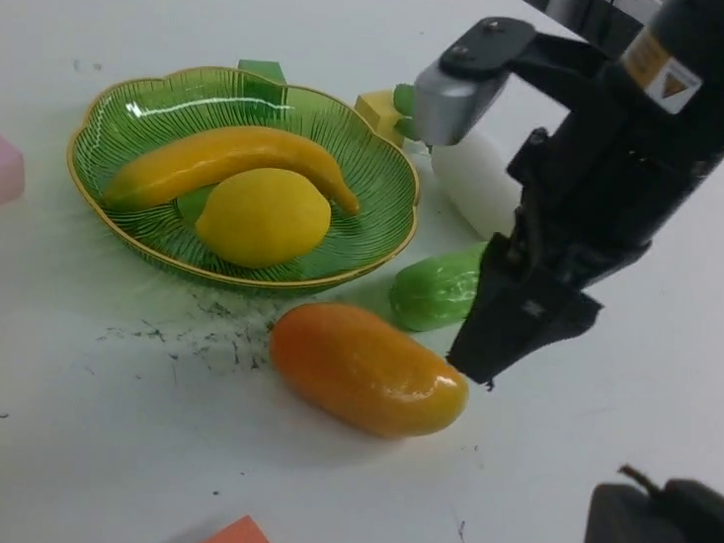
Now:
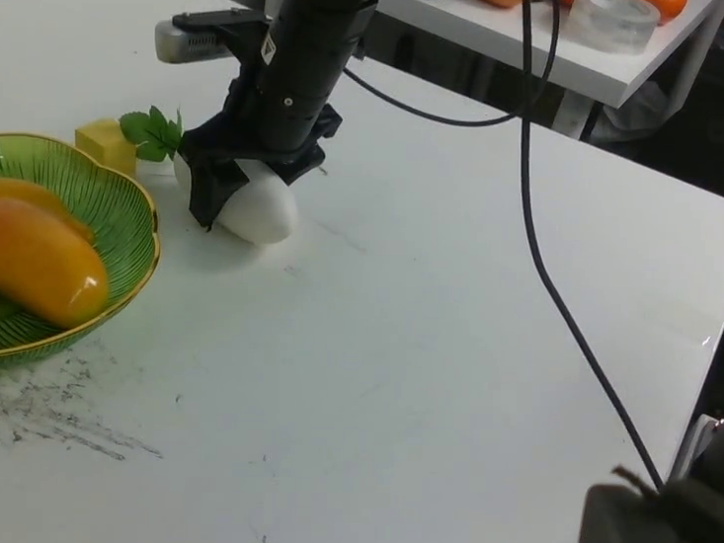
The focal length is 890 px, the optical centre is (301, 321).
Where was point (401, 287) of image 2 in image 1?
[642, 320]
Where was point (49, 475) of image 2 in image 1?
[277, 407]
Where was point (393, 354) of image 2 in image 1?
[622, 384]
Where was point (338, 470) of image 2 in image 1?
[545, 481]
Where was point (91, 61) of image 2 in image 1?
[377, 33]
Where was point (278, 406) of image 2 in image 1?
[496, 403]
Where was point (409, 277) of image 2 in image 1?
[653, 312]
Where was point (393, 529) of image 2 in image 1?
out of view
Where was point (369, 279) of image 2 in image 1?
[611, 304]
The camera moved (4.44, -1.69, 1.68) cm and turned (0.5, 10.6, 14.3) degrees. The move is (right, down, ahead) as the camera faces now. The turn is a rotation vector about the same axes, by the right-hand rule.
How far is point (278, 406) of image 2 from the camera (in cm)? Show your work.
Same point in image 1: (496, 403)
Lens distortion: small
With the camera's turn undone = (496, 403) rotated by (-0.5, -10.6, -14.3) degrees = (345, 379)
Shift in x = 345 - 278 = 67 px
Pixels from centre = 345 - 301 = 44 px
Depth = (focal length * move right - pixels from centre * move ahead) / shift = (890 * 4.44 - 44 * 1.68) / 67 = (3951.6 - 73.92) / 67 = 3877.68 / 67 = 57.9 cm
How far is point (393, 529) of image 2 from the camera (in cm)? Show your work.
Same point in image 1: out of view, so can't triangulate
Estimated depth ~ 52.6 cm
